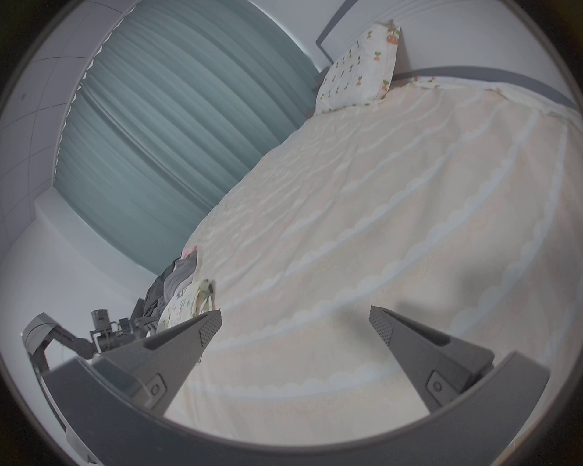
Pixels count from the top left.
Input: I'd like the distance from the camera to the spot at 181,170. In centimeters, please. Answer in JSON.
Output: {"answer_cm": 131.3}
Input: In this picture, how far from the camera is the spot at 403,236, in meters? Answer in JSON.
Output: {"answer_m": 0.146}
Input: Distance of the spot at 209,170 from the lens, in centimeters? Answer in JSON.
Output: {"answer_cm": 137.9}
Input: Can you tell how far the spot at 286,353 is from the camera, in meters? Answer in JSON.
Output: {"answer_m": 0.149}
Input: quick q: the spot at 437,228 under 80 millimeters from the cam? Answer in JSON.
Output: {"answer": false}
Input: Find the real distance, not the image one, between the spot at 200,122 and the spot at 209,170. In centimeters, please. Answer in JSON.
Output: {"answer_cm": 46.2}
